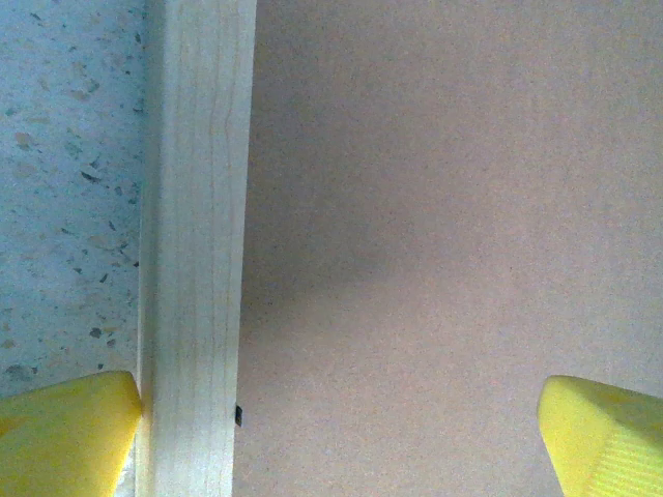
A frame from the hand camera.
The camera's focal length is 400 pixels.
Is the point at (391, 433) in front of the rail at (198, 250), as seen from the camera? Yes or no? no
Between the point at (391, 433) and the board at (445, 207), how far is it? approximately 8.7 cm
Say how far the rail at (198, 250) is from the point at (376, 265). approximately 6.9 cm
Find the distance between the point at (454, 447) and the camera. approximately 17.0 cm
